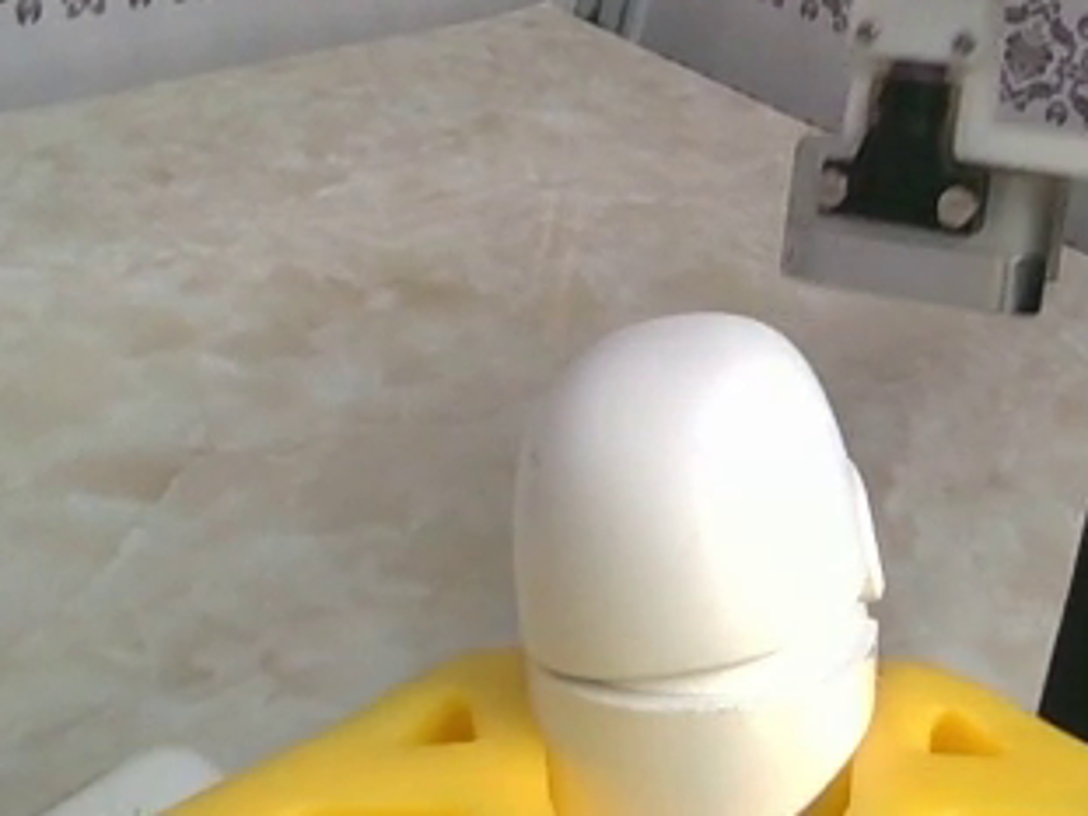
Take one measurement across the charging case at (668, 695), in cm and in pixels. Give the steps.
Actual size: about 1.9 cm
Opposite edges: (530, 695), (872, 695)
Apparent size = 872 - 530 = 342 px
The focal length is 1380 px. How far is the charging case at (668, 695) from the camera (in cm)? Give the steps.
Distance = focal length * actual size / apparent size = 1380 * 1.9 / 342 = 7.7 cm
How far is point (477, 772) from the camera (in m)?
0.073
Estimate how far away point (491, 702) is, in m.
0.081
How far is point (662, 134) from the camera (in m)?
0.776
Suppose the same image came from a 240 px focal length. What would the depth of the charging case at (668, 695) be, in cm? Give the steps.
Distance = focal length * actual size / apparent size = 240 * 1.9 / 342 = 1.3 cm
